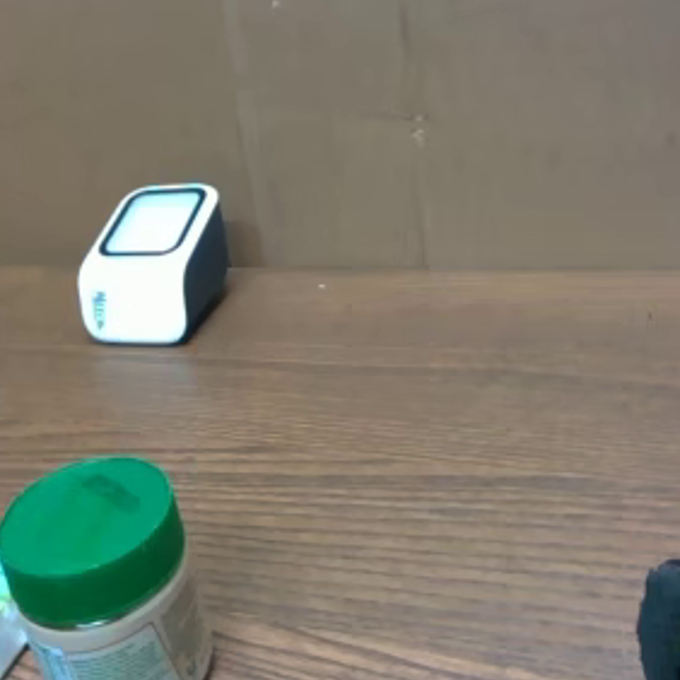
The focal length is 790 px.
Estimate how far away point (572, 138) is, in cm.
55.8
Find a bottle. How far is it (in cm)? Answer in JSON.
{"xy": [90, 534], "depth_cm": 27.3}
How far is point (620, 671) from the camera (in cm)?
28.5
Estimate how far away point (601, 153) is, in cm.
55.5
